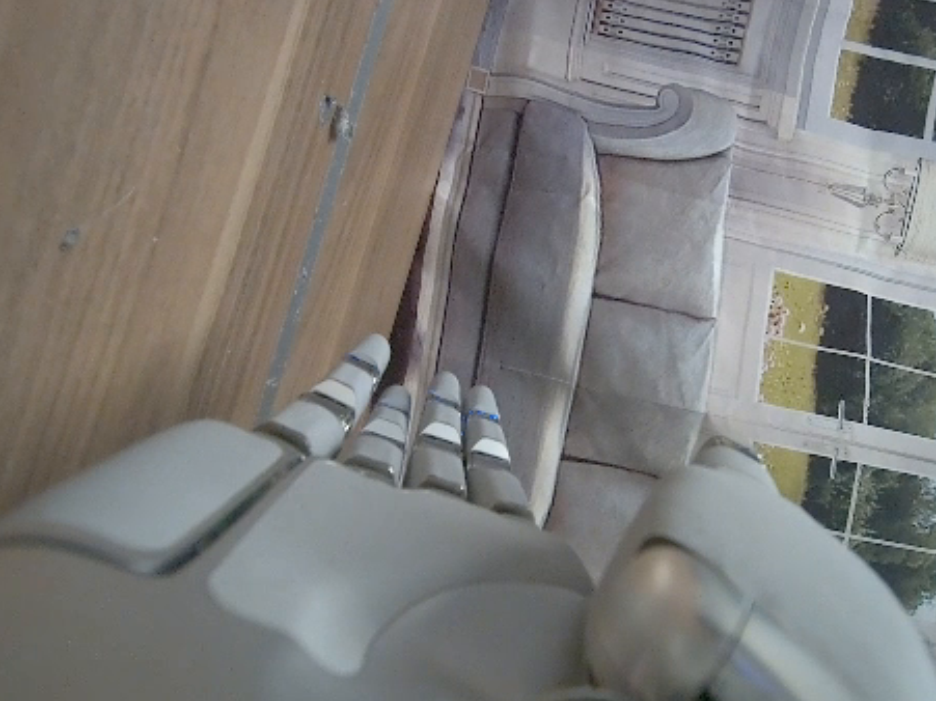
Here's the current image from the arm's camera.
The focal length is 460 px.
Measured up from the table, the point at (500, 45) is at 26 mm.
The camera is 127 mm above the table.
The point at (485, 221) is 66 mm above the table.
